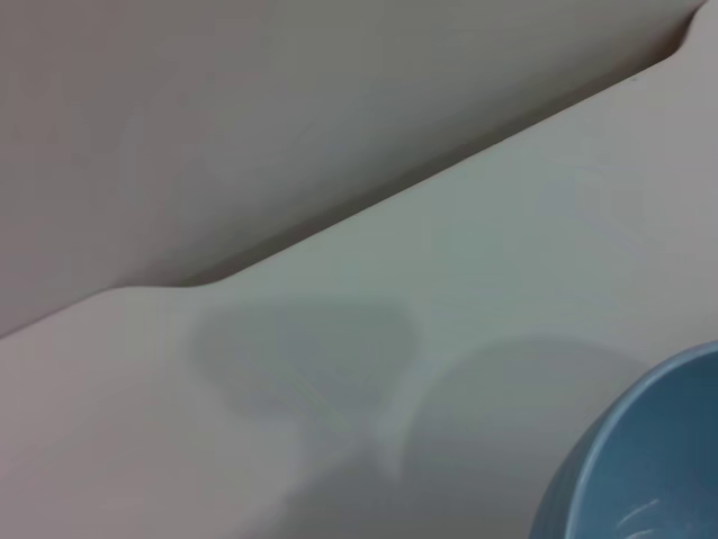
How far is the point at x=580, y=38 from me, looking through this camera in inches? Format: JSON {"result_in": 15.7}
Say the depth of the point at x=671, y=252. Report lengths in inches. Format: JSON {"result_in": 14.4}
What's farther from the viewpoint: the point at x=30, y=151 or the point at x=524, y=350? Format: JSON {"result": "point at x=524, y=350"}
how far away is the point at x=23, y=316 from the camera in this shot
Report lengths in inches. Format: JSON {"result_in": 13.4}
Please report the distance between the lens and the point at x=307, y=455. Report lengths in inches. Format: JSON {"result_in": 12.3}
